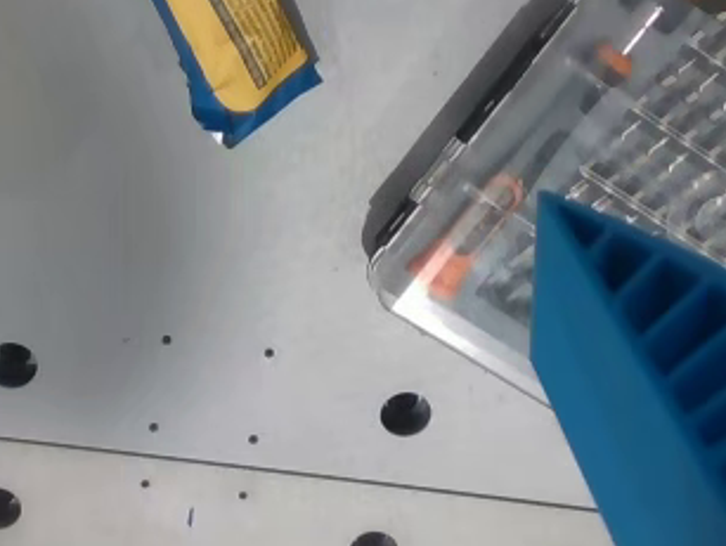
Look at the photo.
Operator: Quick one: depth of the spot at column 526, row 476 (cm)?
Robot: Estimated at 52.8 centimetres.
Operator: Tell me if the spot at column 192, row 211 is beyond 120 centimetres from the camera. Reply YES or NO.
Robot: NO
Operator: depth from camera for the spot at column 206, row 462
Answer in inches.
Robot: It's roughly 20.3 inches from the lens.
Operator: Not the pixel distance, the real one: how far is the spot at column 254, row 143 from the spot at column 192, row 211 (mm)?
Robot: My estimate is 32 millimetres.
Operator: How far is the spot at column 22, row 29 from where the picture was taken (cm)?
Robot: It's 43.8 centimetres away.
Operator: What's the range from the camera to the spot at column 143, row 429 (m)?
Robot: Its depth is about 0.507 metres.
